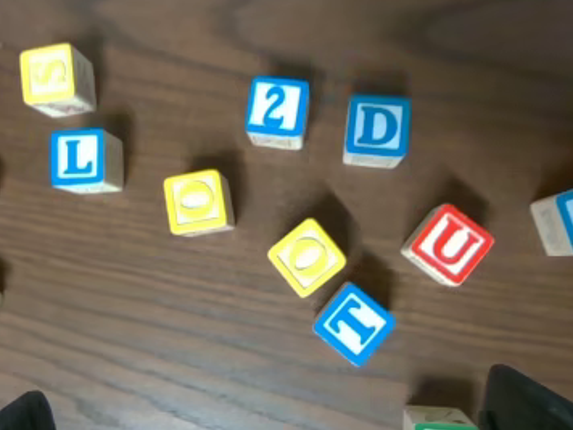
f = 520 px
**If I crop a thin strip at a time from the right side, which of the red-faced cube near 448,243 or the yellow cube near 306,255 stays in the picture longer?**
The yellow cube.

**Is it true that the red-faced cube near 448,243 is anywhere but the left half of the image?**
Yes.

